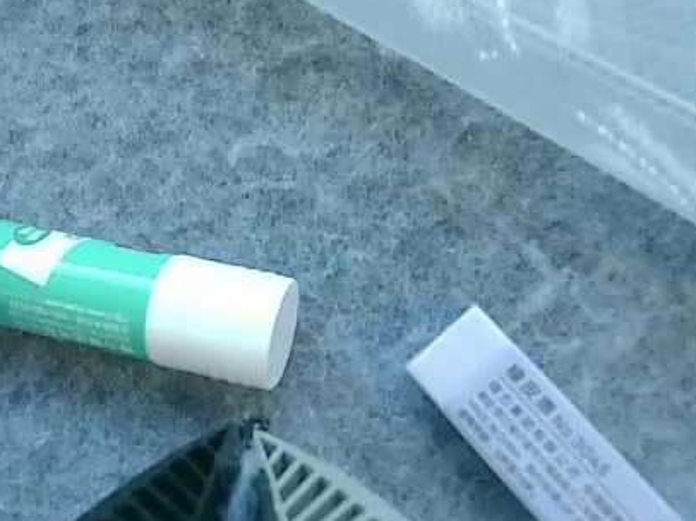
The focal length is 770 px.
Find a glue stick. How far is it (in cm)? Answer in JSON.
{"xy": [72, 290], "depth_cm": 14.2}
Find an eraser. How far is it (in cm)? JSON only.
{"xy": [587, 485], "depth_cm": 12.5}
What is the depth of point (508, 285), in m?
0.142
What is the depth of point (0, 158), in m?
0.164
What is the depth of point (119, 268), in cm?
14.0
